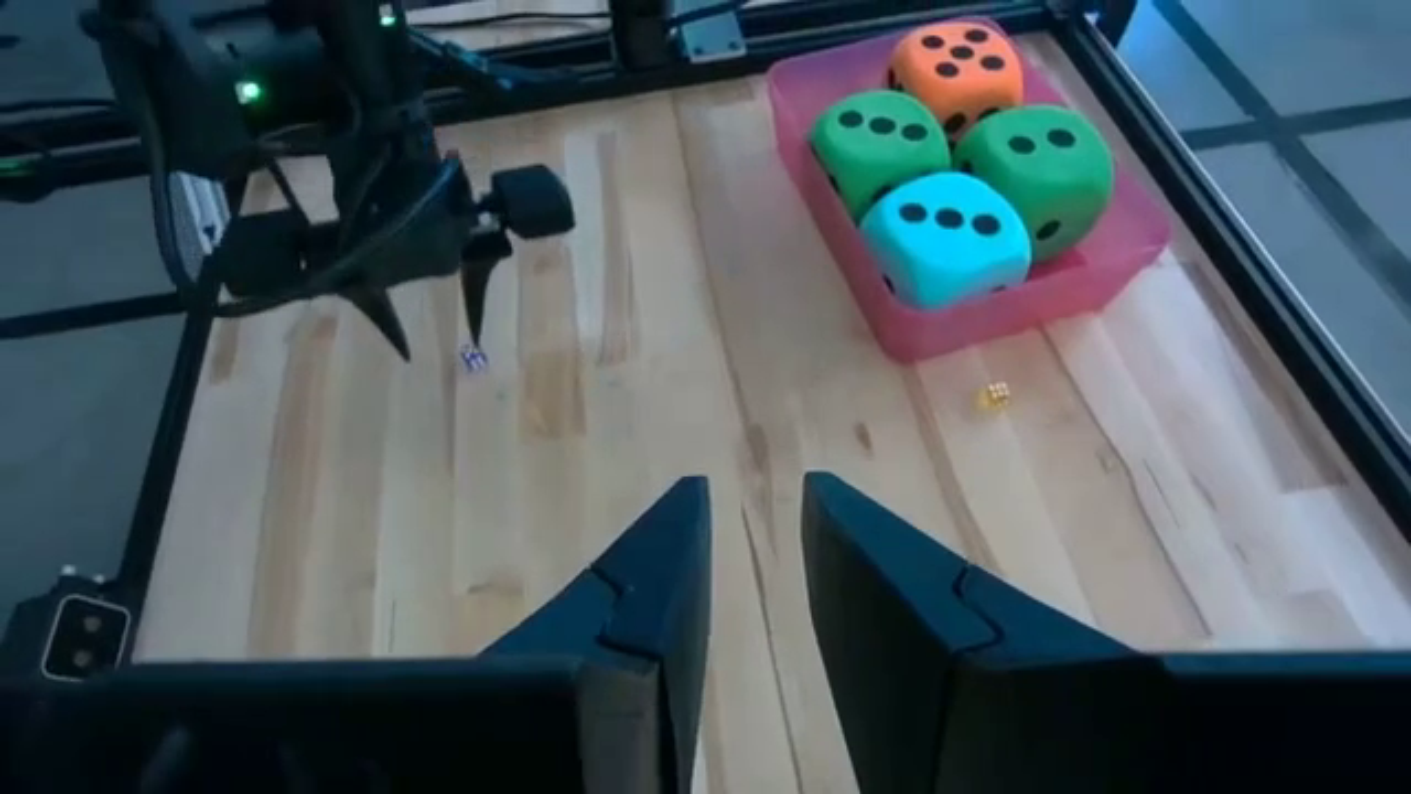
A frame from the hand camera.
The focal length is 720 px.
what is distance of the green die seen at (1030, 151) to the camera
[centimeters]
46.4 cm
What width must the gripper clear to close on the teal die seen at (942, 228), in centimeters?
8.5 cm
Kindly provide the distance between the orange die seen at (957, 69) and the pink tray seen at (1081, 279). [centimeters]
17.5 cm
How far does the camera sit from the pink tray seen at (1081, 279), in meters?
0.438 m
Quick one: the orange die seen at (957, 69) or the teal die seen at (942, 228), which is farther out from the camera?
the orange die
